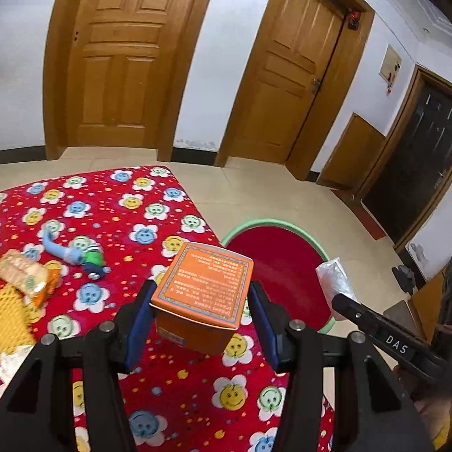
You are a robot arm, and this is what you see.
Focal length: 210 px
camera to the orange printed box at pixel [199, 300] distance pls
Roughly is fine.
10 centimetres, roughly.
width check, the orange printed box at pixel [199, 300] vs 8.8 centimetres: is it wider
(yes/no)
No.
